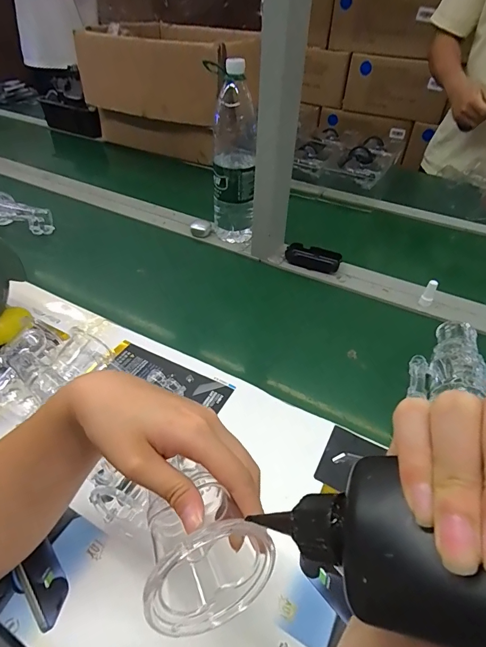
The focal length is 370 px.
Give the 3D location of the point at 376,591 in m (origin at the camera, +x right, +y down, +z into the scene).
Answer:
(0.044, 0.089, 0.124)

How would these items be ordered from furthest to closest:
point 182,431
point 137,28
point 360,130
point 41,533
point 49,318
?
point 360,130
point 137,28
point 49,318
point 41,533
point 182,431

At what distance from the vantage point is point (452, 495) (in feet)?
0.378

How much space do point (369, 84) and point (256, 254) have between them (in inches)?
48.56

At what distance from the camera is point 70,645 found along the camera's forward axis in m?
0.319

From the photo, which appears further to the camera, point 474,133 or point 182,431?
point 474,133

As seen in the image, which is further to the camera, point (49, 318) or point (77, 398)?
point (49, 318)

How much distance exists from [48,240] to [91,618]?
2.510 ft

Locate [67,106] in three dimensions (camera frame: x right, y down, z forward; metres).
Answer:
(-0.589, -0.731, 1.254)

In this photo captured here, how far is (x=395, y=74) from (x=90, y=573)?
1.843 metres

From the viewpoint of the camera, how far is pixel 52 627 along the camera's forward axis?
322mm

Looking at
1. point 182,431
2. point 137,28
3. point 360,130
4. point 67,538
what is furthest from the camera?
point 360,130

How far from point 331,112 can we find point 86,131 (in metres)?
1.041

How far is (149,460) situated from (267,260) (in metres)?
0.595

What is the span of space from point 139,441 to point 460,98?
1.116 meters

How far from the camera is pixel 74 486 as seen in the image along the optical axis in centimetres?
31.8

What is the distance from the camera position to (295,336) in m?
1.038

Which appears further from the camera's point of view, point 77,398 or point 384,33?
point 384,33

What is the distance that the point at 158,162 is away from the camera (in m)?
1.175

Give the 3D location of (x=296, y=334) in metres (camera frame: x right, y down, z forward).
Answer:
(0.150, 0.030, 1.033)

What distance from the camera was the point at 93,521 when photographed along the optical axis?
38.4 centimetres

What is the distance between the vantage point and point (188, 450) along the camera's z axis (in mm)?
217

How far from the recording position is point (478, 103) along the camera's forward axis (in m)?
0.907
